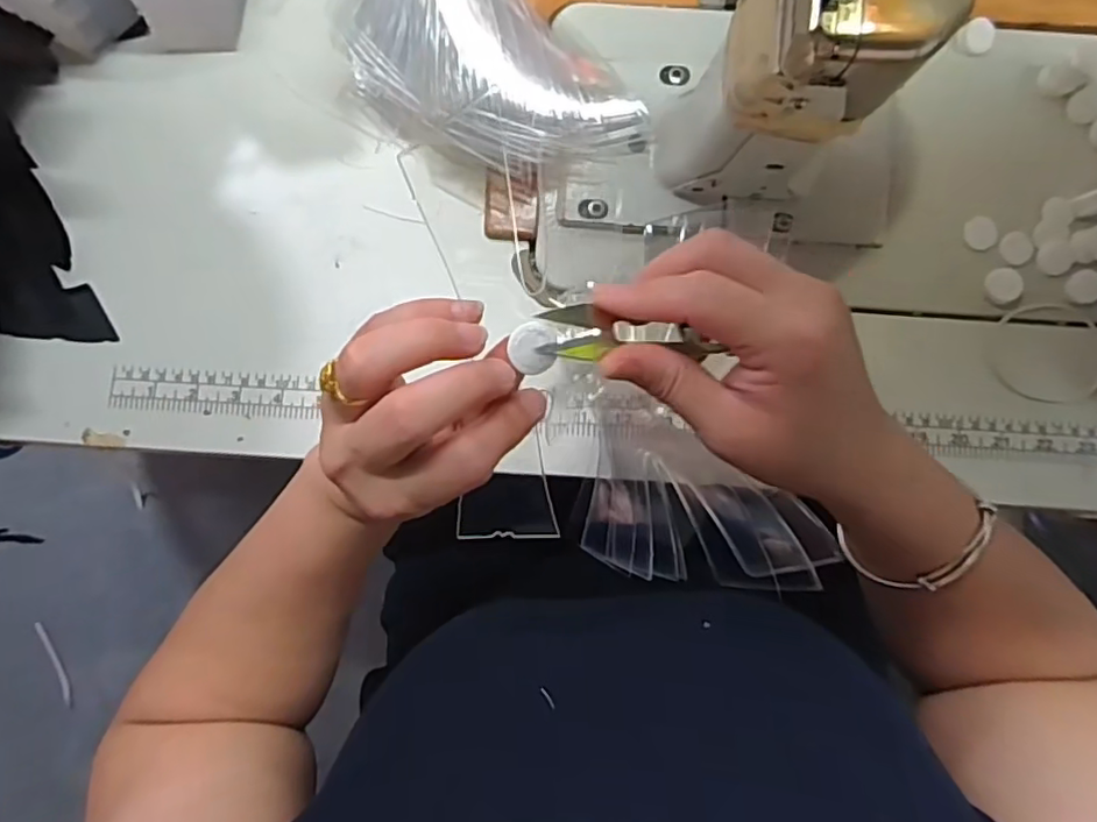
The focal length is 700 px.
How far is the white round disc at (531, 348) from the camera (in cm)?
26.2
